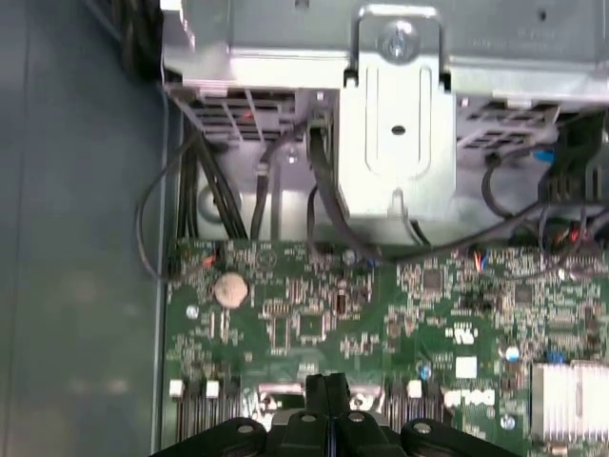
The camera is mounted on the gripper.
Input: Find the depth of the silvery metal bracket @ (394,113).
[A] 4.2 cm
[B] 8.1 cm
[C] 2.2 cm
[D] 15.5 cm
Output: D
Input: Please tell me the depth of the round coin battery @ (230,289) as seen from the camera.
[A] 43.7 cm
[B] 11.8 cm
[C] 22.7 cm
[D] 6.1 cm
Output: C
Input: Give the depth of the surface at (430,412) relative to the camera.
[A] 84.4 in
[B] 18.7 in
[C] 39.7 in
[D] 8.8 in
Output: D
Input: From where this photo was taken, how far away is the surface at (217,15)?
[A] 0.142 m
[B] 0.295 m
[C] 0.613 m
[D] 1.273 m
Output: A
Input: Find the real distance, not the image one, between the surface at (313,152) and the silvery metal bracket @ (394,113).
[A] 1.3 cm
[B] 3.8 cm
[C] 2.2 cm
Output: B
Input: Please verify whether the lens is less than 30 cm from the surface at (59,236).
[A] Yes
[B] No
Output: A
